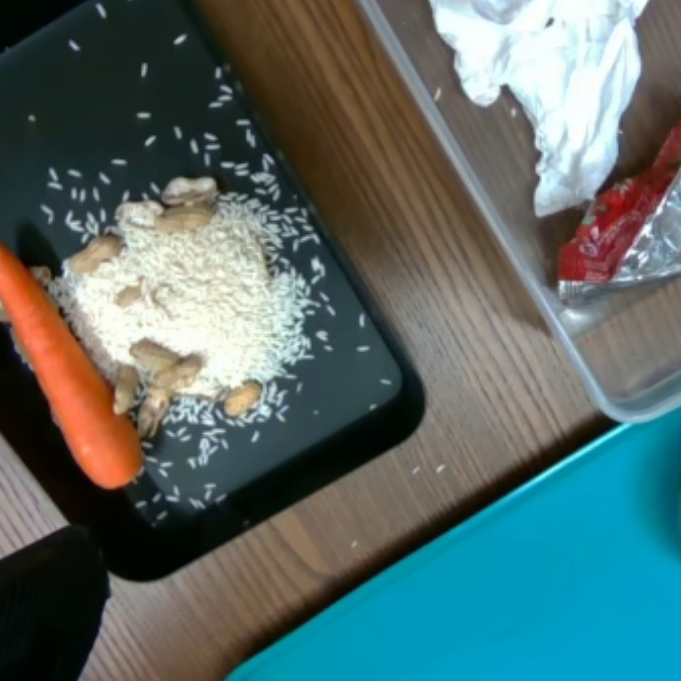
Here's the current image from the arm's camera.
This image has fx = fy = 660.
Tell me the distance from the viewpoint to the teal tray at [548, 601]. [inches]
Looks like 15.3in.
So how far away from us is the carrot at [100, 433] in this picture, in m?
The depth is 0.324m.
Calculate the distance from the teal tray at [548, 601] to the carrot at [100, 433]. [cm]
~26.8cm
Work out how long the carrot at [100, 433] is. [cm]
Approximately 12.8cm.
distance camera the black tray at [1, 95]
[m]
It's about 0.315m away.
